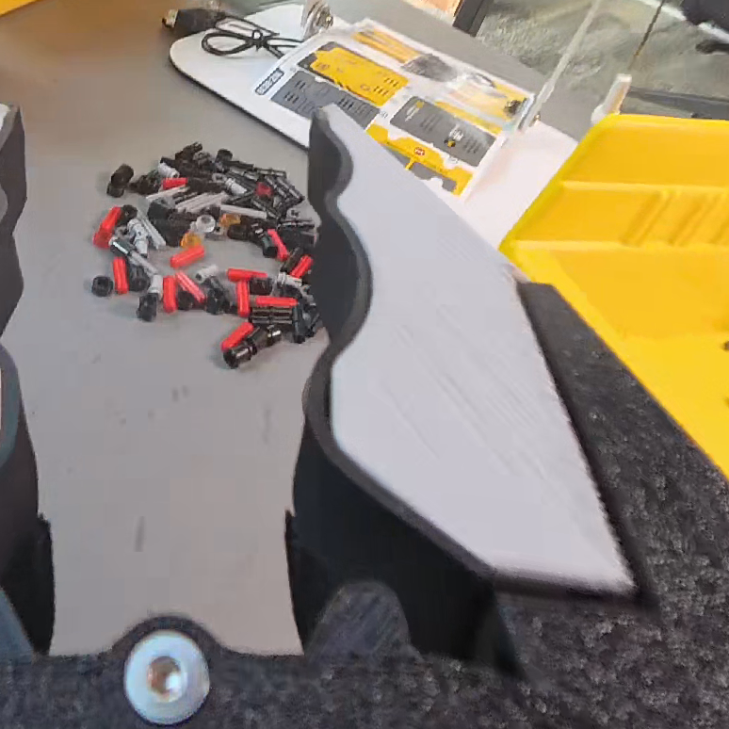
Query: Taking depth into account, what's the distance between the surface at [364, 50] and the surface at [716, 704]?
Result: 44.9 cm
Query: Tell me the distance from the viewpoint to the surface at [364, 50].
Result: 45.8 cm
Query: Give me the range from the camera to the surface at [653, 512].
Result: 7.9 cm
Query: Need depth of the surface at [716, 704] from the camera.
Result: 6.9 cm
Query: From where the camera is, is the surface at [462, 48] the more distant one compared to the surface at [426, 557]? Return a boolean.
Result: true
